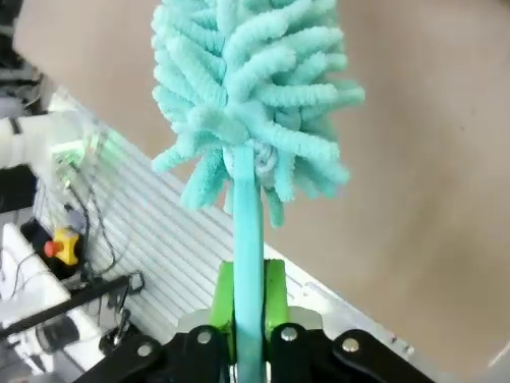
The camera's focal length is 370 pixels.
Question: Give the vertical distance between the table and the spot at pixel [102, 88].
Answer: 0.0 cm

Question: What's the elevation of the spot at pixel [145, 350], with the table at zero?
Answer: 38.0 cm

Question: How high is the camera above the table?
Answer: 43.9 cm

